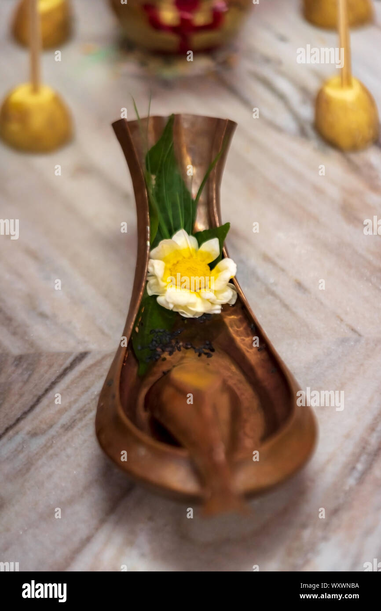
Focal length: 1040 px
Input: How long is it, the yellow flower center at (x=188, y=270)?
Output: 2.0 cm.
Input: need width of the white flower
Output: 3.7 cm.
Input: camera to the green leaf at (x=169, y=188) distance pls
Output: 49.5 cm.
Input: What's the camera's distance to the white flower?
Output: 46.5 cm.
